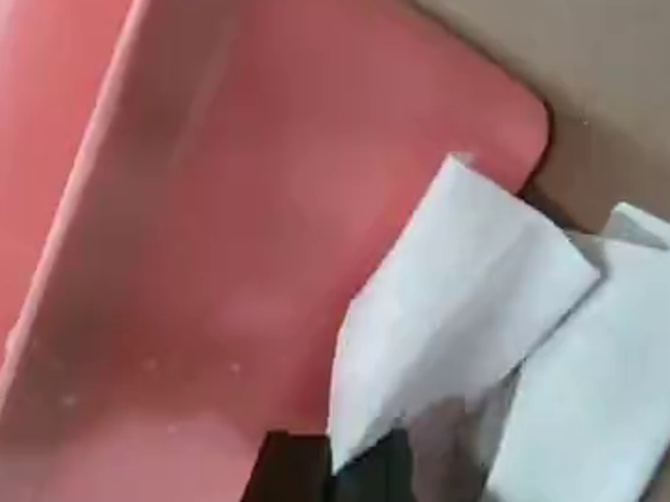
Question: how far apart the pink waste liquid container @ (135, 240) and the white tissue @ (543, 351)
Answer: I'd say 0.09m.

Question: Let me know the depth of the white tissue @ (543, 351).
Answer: Estimated at 0.16m.

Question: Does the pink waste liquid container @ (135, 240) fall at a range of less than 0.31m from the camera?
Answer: Yes.

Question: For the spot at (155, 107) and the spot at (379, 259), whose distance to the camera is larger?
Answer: The farther one is the spot at (379, 259).

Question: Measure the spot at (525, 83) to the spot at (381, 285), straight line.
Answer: Around 0.07m, point to point.

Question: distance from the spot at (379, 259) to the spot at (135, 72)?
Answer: 0.07m or so.

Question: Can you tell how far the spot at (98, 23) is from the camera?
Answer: Somewhere near 0.33m.

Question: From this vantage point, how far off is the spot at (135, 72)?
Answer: Roughly 0.11m from the viewpoint.

